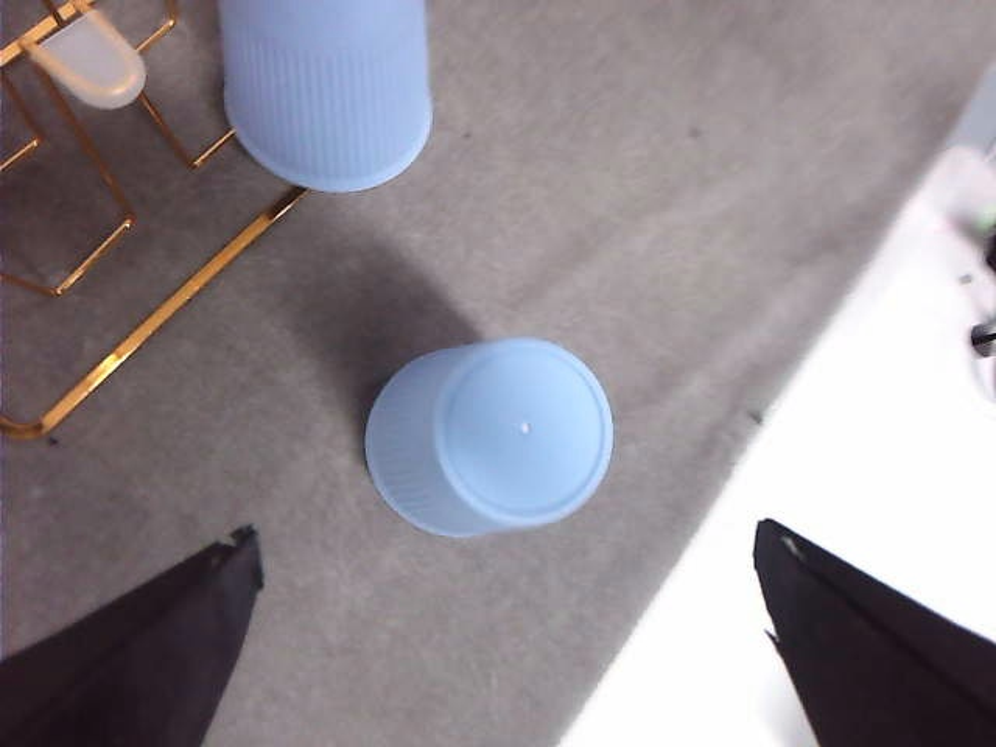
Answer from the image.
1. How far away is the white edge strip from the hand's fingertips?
About 0.339 meters
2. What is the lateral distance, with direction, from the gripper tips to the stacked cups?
Left 0.007 meters
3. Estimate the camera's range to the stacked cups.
About 0.210 meters
